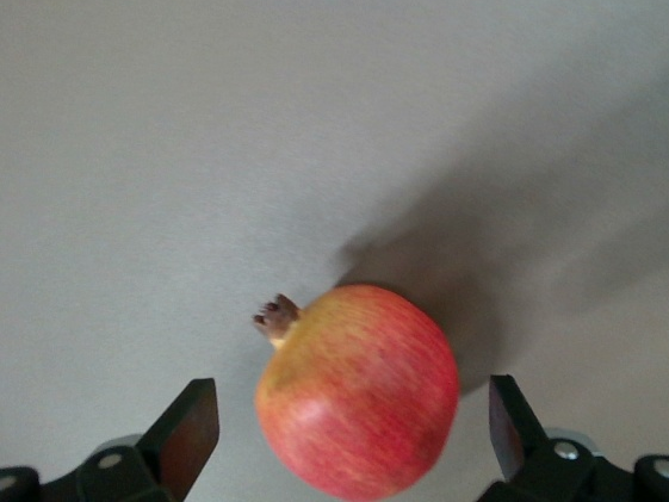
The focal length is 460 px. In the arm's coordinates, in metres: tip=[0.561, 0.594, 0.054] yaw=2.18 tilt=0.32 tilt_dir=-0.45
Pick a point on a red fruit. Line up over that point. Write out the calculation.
Red fruit: pixel (355, 397)
Spot straight below the gripper: (354, 385)
Error right in the picture ≈ 0.006 m
Error up in the picture ≈ 0.007 m (as if seen from straight overhead; perspective puts the point's pixel below the landing spot)
Picture right, in the arm's axes = (cos(yaw), sin(yaw)) = (cos(2.18), sin(2.18)) = (-0.572, 0.820)
Picture up, in the arm's axes = (-sin(yaw), cos(yaw)) = (-0.820, -0.572)
Move = error right · picture right + error up · picture up = 0.006 · (-0.572, 0.820) + 0.007 · (-0.820, -0.572) = (-0.009, 0.001) m
Goal = tip + move = (0.561, 0.594) + (-0.009, 0.001) = (0.552, 0.595) m
Length of the move = √((-0.009)² + 0.001²) = 0.009 m
Lined up before moving (within 0.02 m)? 0.009 < 0.02, so yes
